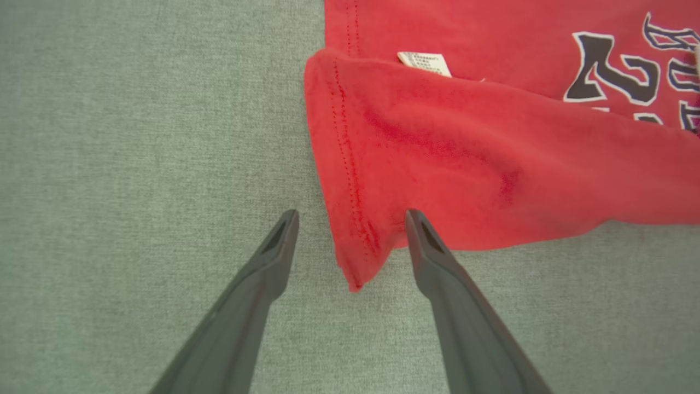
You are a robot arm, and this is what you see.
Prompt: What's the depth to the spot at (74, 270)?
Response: About 11.5 centimetres.

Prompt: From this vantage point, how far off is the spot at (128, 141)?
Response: Its depth is about 12.2 centimetres.

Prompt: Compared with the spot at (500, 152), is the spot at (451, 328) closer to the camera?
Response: Yes

